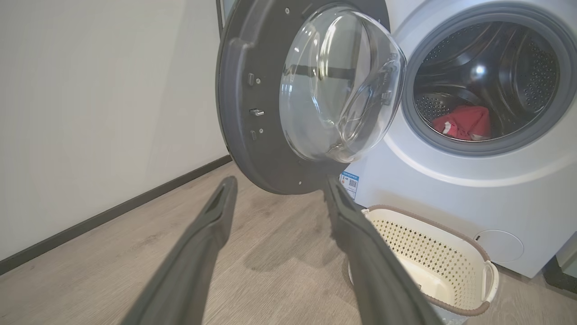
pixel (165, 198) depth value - 40.2 inches
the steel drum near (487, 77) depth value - 19.8 inches
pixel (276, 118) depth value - 14.5 inches
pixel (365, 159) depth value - 29.7 inches
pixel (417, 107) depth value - 24.0 inches
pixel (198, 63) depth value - 37.7 inches
